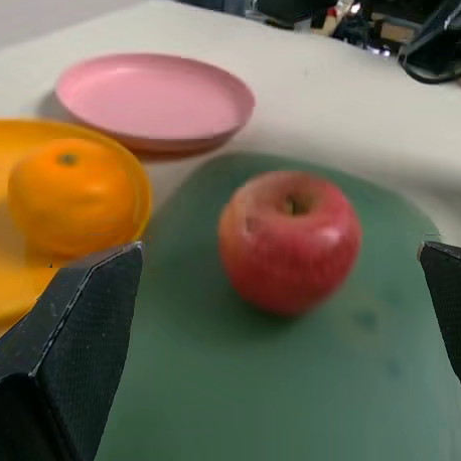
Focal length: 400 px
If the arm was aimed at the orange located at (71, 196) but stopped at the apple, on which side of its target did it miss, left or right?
right
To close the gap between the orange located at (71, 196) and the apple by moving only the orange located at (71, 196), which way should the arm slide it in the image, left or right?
right
